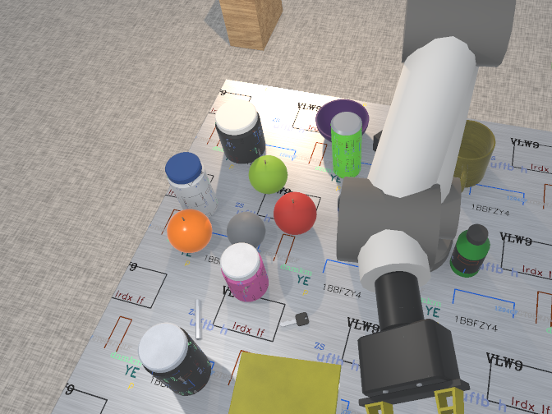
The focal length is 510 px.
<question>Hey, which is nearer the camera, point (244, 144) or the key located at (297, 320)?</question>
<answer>key located at (297, 320)</answer>
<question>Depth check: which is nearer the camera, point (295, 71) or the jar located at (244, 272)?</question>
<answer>jar located at (244, 272)</answer>
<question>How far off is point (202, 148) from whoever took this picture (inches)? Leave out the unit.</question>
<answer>40.9</answer>
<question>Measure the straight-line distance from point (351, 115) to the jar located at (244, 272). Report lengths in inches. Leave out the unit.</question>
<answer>12.7</answer>
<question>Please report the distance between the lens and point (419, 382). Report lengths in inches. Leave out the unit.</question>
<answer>17.1</answer>
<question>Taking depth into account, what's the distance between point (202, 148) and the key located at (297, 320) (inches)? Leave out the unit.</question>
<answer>16.5</answer>
